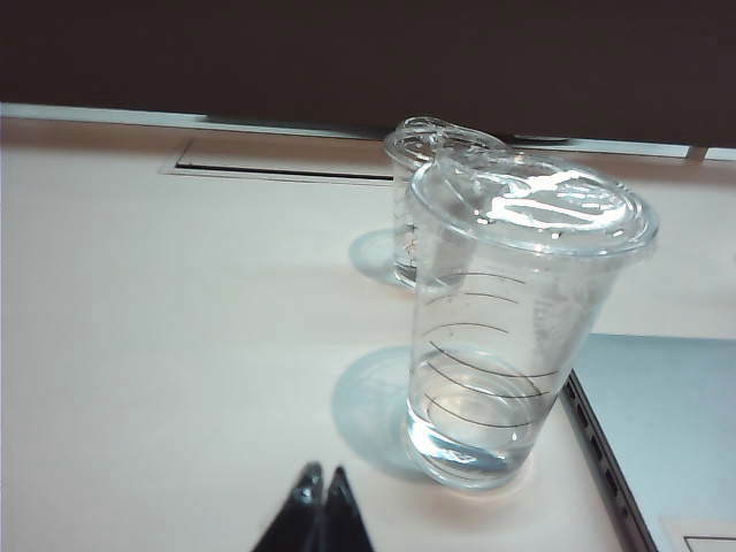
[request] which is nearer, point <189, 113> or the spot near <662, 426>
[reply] The spot near <662, 426>
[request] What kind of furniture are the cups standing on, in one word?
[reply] Table
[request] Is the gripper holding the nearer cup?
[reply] No, it isn't.
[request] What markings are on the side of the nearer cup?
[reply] It has several thin, dark curved lines on its side.
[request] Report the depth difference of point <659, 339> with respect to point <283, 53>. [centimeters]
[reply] Approximately -27.6 cm
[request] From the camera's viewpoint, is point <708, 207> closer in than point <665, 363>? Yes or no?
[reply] No
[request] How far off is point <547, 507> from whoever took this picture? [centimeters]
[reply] Approximately 25.5 cm
